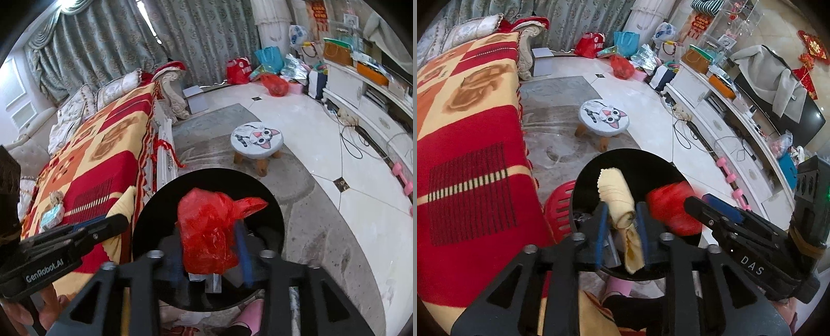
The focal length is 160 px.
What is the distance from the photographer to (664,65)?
1439 millimetres

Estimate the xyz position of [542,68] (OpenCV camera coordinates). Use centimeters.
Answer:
(-66.1, -85.1, 103.0)

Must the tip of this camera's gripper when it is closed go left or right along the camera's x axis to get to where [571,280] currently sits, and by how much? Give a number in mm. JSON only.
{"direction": "left", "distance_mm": 19}

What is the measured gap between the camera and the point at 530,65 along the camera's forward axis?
0.91 m

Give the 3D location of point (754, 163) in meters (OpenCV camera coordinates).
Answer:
(1.107, -0.047, 0.974)

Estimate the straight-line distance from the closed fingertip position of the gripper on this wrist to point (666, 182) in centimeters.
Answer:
17.1

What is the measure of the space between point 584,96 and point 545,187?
76.5 cm

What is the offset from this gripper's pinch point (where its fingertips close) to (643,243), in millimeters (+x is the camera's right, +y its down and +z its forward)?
(12, 5, -52)

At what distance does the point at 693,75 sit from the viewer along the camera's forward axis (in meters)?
1.19

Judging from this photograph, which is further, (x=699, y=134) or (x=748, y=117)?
(x=699, y=134)

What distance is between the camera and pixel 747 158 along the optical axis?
1.01 m

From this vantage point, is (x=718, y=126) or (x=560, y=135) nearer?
(x=560, y=135)

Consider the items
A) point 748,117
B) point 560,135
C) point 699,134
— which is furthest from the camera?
point 699,134

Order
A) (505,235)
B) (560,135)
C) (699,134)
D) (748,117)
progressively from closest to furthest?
1. (505,235)
2. (560,135)
3. (748,117)
4. (699,134)

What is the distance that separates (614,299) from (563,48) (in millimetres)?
2353

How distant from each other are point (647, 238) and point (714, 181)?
1239 millimetres

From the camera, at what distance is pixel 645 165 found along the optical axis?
0.907ft

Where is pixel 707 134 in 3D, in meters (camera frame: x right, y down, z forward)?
(0.788, -0.317, 1.287)

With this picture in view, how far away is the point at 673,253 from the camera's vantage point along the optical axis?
65 millimetres

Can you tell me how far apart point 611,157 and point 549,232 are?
0.467ft

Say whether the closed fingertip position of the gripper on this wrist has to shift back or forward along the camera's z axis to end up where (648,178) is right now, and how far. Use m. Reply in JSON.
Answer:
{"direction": "forward", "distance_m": 0.161}

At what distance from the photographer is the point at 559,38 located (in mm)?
1346

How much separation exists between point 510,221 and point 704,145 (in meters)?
1.49

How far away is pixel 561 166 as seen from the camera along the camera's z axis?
0.72 m

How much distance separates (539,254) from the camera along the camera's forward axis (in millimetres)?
65

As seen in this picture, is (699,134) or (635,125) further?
(699,134)

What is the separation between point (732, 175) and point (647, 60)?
4.961 feet
